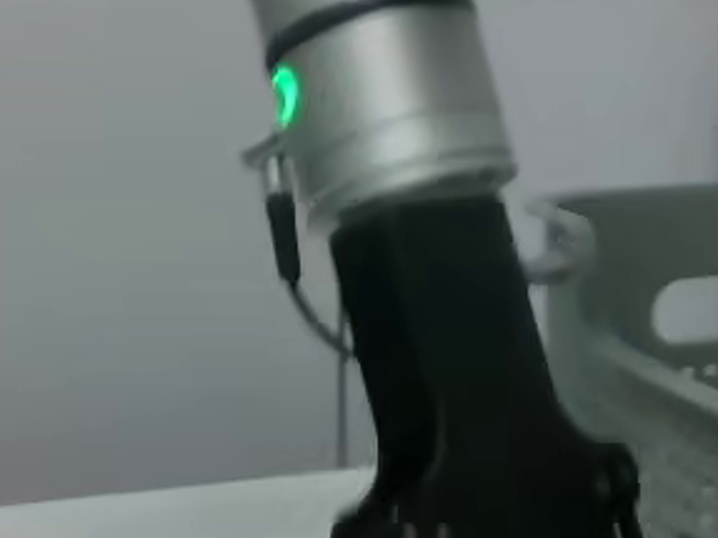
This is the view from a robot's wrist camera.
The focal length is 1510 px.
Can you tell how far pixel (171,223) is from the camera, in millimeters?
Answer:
941 mm
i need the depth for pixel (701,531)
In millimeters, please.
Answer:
447 mm
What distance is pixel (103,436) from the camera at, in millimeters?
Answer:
958 mm
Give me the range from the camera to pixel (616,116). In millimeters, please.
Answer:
964 mm
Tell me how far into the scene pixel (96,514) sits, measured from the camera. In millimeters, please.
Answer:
809 mm
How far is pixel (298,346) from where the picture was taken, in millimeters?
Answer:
971 mm
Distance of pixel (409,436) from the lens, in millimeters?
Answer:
422 mm
